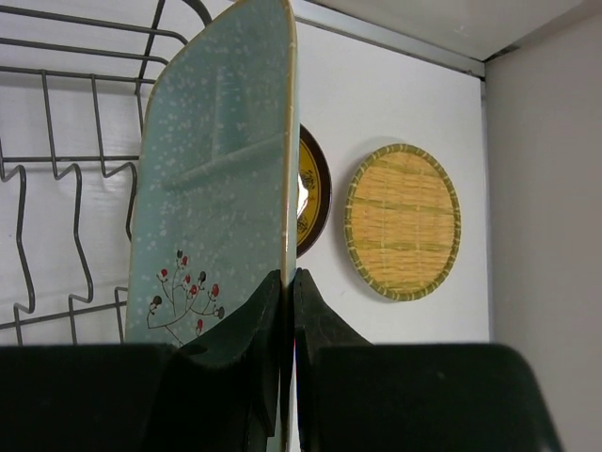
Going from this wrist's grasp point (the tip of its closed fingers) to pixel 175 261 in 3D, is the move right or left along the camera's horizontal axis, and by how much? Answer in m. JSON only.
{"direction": "left", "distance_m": 0.066}

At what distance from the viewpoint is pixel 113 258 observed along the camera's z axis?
290mm

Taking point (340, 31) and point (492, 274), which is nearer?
point (340, 31)

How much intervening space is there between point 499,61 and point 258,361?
64.3cm

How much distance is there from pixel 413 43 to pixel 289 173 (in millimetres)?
429

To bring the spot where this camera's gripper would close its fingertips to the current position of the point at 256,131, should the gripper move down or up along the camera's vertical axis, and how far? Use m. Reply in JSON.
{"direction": "up", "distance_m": 0.064}

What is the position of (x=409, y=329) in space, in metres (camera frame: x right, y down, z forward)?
(0.128, 0.121, 0.446)

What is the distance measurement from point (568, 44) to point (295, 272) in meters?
0.552

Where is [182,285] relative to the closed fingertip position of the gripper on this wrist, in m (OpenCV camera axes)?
(-0.060, 0.012, 0.052)

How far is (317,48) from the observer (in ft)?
1.294

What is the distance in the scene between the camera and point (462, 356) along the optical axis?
3.3 centimetres

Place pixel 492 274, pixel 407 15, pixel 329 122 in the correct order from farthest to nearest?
pixel 492 274 → pixel 407 15 → pixel 329 122

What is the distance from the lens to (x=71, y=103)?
0.916 feet

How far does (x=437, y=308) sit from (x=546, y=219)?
0.646 ft

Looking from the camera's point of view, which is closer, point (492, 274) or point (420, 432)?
point (420, 432)

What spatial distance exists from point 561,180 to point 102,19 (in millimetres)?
545

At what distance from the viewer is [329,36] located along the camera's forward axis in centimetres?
40.2

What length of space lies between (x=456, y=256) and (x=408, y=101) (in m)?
0.211

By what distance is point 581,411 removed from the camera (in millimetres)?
460

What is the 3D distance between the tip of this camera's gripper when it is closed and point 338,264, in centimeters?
25.2

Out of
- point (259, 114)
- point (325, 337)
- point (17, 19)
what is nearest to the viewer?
point (325, 337)

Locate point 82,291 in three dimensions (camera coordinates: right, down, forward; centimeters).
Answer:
(-16.7, 4.7, 27.9)

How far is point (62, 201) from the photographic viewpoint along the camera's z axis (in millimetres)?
275

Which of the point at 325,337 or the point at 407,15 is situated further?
the point at 407,15

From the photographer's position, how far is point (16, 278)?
0.852 ft

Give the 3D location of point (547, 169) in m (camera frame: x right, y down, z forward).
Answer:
(0.332, -0.079, 0.498)

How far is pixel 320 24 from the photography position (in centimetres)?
40.6
